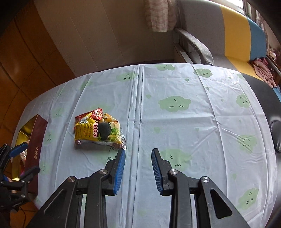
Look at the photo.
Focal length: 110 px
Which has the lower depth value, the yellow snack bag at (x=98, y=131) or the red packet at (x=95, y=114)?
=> yellow snack bag
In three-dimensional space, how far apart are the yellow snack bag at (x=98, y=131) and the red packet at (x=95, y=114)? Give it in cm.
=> 5.7
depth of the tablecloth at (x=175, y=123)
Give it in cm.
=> 19.8
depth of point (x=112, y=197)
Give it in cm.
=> 14.9
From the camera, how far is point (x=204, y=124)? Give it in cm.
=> 18.3
